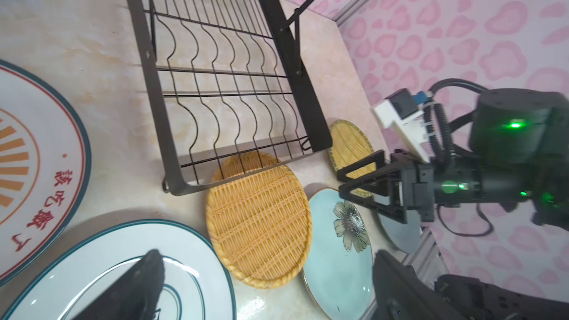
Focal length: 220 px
In the frame, the yellow woven plate at (257,208) relative to the cream plate at (23,153) is on the right.
On the horizontal axis of the image, the gripper is positioned relative to the dish rack at (233,99) on the right.
Vertical direction in the photo, the cream plate at (23,153) to the yellow woven plate at (257,208): down.
Vertical direction in the photo, the dish rack at (233,99) to the cream plate at (23,153): down.
